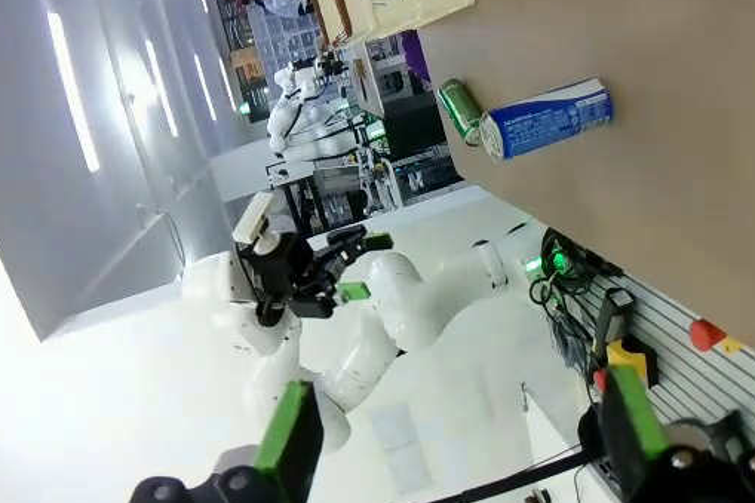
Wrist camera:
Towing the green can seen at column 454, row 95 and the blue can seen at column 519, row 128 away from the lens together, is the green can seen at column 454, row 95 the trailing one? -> No
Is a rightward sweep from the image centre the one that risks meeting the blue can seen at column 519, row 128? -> Yes
